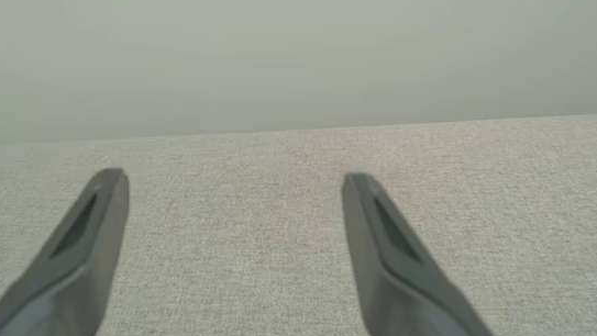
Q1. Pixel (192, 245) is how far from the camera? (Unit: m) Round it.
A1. Approximately 0.33 m.

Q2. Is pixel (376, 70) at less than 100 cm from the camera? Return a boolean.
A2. True

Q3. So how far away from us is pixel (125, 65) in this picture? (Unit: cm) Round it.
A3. It's 68 cm away.

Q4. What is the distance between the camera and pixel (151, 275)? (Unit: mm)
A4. About 311 mm.

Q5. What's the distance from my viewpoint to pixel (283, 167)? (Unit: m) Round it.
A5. It's 0.42 m away.

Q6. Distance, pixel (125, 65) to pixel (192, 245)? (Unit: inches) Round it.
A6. Somewhere around 16 in.

